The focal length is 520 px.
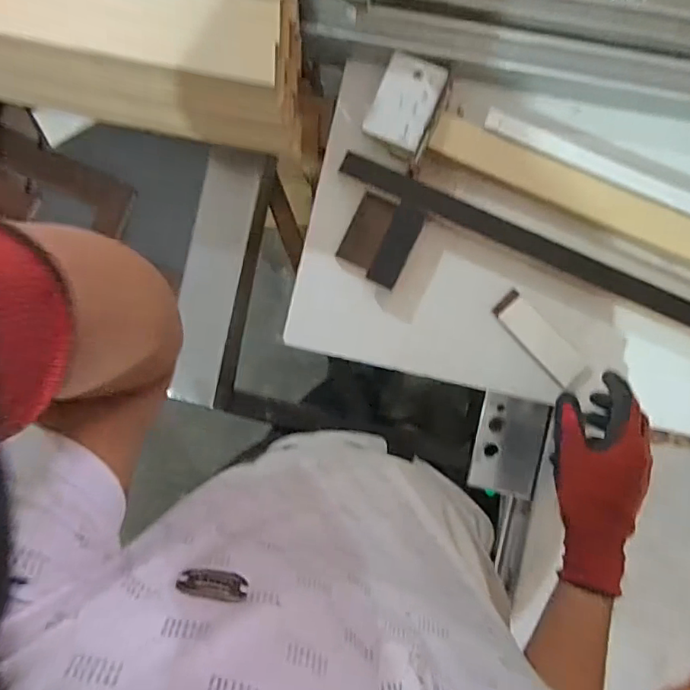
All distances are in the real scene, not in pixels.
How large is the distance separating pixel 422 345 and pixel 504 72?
1.053 ft

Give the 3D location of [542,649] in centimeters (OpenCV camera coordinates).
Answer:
(16.9, 25.9, 43.9)

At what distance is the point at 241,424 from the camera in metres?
0.654

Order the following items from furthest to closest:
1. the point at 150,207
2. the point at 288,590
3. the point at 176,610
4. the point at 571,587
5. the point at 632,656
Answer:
the point at 150,207 > the point at 632,656 > the point at 571,587 > the point at 288,590 > the point at 176,610

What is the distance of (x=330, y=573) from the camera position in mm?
279

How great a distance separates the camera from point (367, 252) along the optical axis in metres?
0.573

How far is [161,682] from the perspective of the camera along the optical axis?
185mm

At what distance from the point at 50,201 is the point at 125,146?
0.274 metres

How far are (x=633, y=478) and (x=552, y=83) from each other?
1.460 feet

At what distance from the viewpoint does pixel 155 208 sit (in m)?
0.959

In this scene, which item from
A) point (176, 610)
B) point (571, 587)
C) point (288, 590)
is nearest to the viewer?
point (176, 610)

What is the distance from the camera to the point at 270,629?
0.712ft

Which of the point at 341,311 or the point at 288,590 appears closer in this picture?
the point at 288,590

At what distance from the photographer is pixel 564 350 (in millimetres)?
568

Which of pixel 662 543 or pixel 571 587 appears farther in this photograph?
pixel 662 543

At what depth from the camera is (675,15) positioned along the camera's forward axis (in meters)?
0.556

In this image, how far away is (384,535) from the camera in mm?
361

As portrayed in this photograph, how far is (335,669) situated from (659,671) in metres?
0.527

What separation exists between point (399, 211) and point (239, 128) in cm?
19.0

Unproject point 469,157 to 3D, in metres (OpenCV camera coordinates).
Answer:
(0.140, -0.211, 0.581)

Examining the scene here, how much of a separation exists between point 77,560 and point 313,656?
0.107 metres

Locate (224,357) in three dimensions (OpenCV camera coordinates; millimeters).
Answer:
(-147, 16, 630)

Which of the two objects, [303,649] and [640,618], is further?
[640,618]
